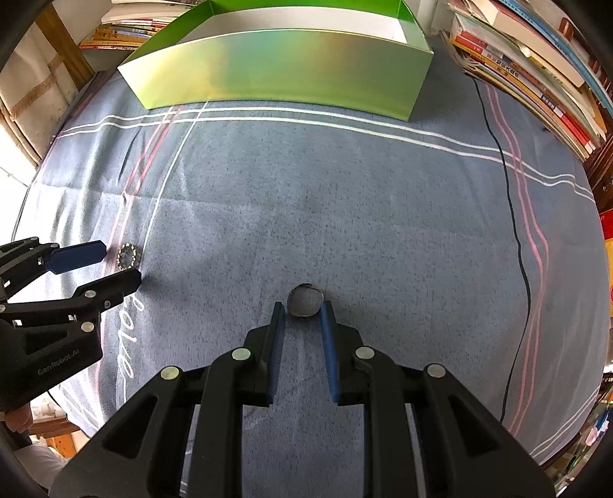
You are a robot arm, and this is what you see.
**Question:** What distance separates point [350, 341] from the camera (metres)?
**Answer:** 0.088 metres

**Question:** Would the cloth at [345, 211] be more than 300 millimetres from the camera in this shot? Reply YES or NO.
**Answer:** NO

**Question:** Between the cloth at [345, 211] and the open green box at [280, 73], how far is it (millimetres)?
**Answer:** 121 millimetres

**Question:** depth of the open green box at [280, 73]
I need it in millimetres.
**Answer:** 145 millimetres

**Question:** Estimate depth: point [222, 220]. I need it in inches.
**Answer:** 5.8 inches

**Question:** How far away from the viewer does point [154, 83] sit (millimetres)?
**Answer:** 152 millimetres

